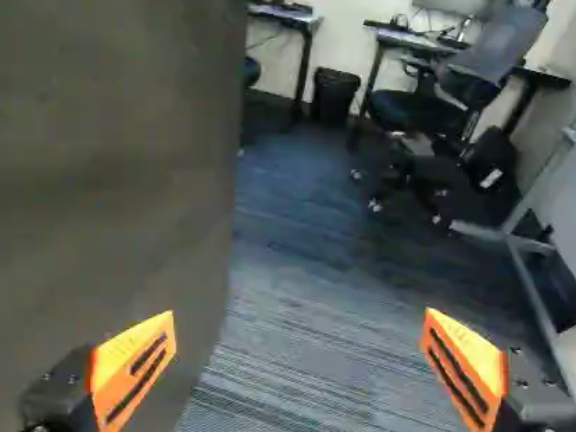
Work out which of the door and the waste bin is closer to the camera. the door
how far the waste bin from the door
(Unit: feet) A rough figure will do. 9 feet
